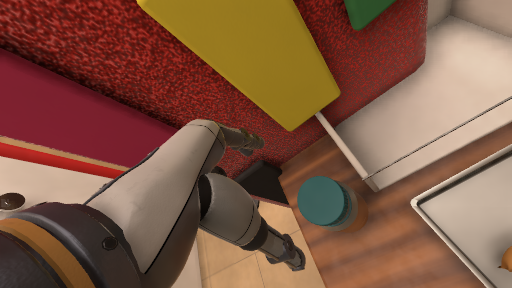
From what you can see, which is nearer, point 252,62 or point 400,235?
point 252,62

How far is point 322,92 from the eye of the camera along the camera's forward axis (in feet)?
1.185

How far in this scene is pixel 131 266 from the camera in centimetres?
5.6

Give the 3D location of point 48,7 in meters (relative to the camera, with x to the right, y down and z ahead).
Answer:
(-0.204, -0.134, 0.193)

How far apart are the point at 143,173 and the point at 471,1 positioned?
0.613 meters

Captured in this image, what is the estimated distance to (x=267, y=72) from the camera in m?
0.294

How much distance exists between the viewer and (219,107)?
1.140 feet

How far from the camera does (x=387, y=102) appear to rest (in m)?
0.449

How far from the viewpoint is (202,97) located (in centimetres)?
32.2

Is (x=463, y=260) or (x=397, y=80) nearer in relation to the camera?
(x=463, y=260)

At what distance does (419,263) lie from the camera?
33.4 cm

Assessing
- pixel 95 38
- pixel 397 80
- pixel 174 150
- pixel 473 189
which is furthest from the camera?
pixel 397 80

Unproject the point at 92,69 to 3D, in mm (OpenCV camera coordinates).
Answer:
(-203, -93, 245)

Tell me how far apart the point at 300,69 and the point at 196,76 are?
160mm

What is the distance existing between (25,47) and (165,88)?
140mm

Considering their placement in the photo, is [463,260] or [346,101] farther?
[346,101]

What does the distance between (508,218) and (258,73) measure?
0.428 metres

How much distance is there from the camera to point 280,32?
0.838ft

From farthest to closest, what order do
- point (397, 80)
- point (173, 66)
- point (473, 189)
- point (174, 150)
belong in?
point (397, 80)
point (473, 189)
point (173, 66)
point (174, 150)

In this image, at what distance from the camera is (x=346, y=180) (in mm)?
450

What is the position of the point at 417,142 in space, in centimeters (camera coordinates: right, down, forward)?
(31.9, -0.3, 38.8)

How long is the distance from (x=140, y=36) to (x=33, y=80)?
0.398ft

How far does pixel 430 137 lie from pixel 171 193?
0.478 meters
